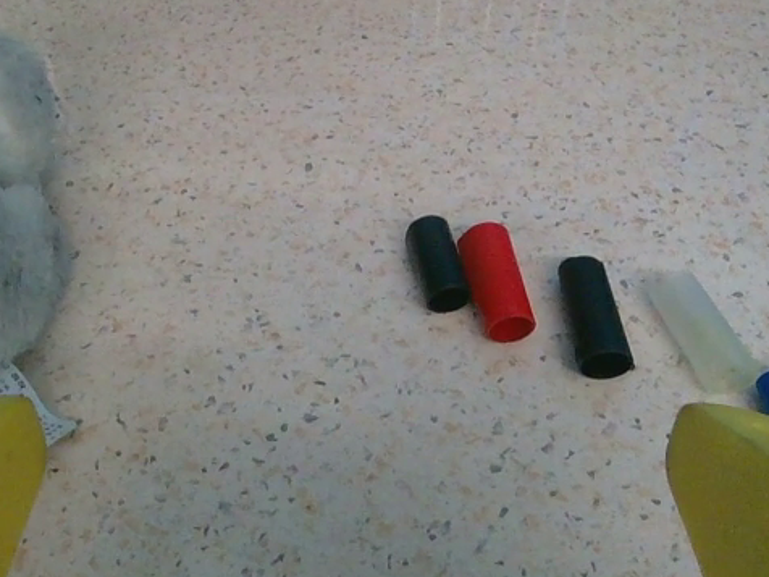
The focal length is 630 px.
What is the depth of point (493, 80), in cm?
29.8
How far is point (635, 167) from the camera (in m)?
0.251
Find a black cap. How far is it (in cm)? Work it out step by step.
Location: (603, 348)
Edge pixels: (572, 257), (610, 377)
Apparent span = √((610 - 572)² + (377 - 257)²) = 126 px
Physical span ≈ 3.9 cm
Depth = focal length · physical span / apparent span = 630 · 3.9 / 126 = 19.5 cm
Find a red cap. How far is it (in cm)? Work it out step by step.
Location: (488, 254)
Edge pixels: (478, 225), (514, 340)
Apparent span = √((514 - 478)² + (340 - 225)²) = 121 px
Physical span ≈ 3.9 cm
Depth = focal length · physical span / apparent span = 630 · 3.9 / 121 = 20.3 cm
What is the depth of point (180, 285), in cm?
21.9
